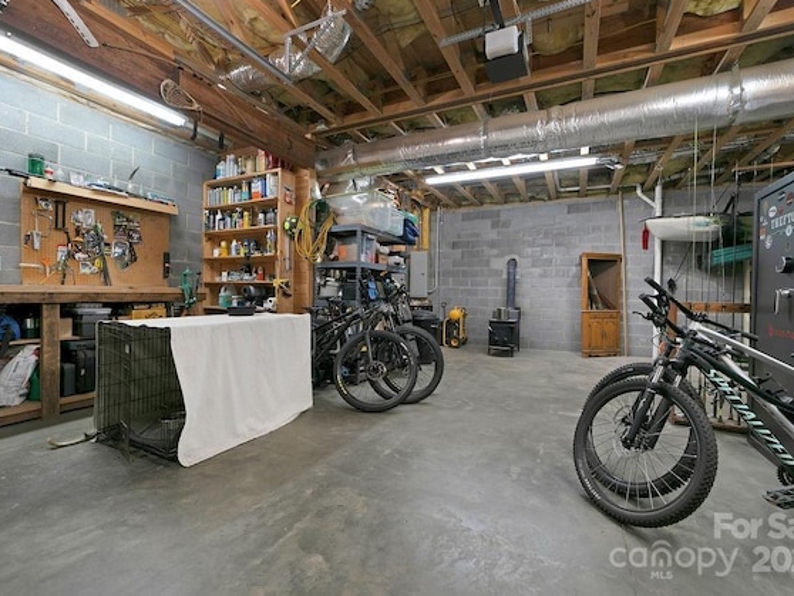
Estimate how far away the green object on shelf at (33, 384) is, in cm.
294.9
